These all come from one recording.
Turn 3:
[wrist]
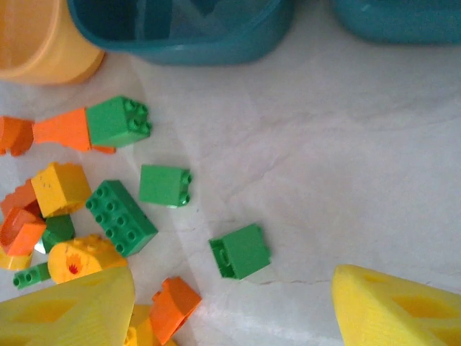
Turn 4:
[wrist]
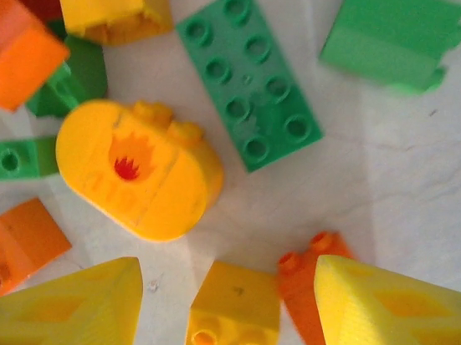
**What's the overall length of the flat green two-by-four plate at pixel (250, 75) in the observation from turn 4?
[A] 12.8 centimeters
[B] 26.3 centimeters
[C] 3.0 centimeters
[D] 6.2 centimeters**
D

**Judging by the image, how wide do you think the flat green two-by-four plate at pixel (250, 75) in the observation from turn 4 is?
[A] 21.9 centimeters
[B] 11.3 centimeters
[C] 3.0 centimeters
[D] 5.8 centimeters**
C

